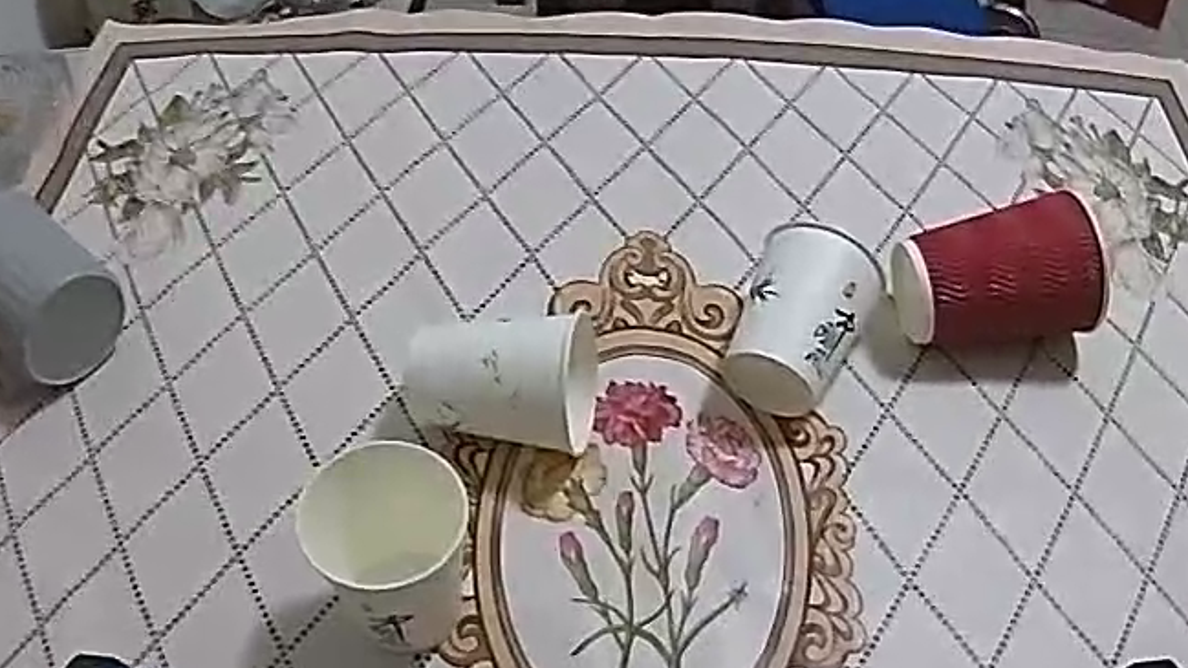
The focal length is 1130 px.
Input: Would sliding the grey mug a little rightward in the image bring it nearer to the red ribbed cup?
Output: Yes
Input: In photo terms, if a rope tied to the red ribbed cup is pulled rightwards, does the red ribbed cup move toward the centre or away from the centre?
Output: Away from the centre
Input: If this photo were rotated 180 degrees, which side would the grey mug be on, right or left?
Output: Right
